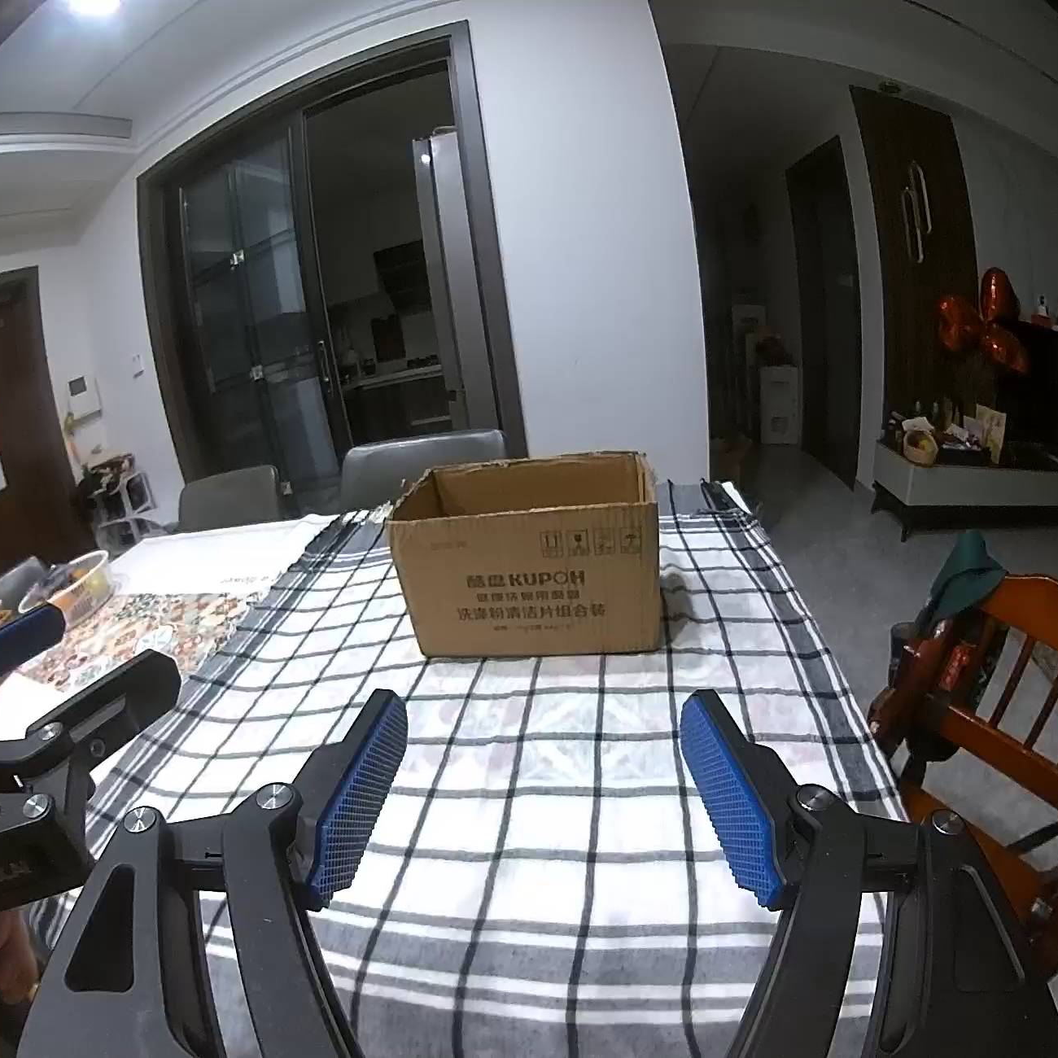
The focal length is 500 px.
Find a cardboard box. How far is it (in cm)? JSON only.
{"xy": [516, 556], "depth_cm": 41.3}
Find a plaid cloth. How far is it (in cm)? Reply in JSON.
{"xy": [543, 894], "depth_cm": 25.6}
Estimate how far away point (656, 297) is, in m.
1.323
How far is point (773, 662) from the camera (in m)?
0.412
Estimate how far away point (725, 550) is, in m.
0.607
